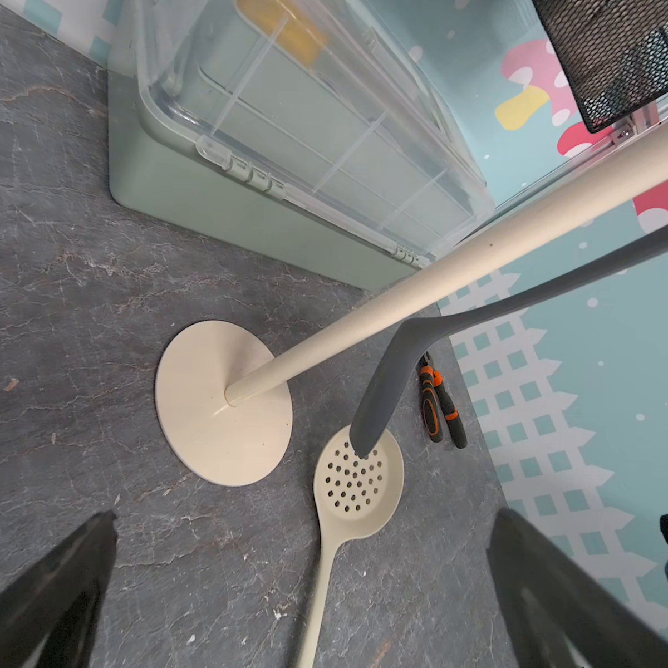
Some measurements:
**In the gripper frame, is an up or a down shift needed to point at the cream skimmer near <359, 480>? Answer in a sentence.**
The gripper should go down.

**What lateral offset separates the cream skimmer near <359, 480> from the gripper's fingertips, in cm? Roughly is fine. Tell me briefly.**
6 cm right.

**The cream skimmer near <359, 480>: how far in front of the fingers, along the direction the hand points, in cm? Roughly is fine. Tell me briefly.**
Around 21 cm to go.

